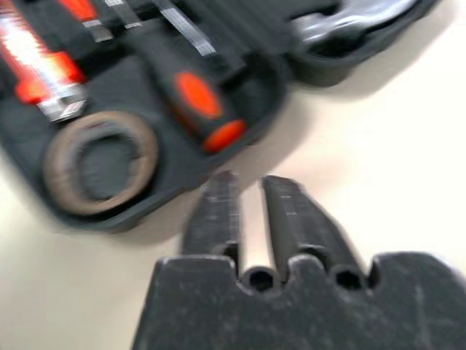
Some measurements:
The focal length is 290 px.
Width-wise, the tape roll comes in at 6 centimetres.
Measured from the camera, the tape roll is 14 centimetres away.
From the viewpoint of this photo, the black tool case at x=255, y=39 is 16 centimetres away.
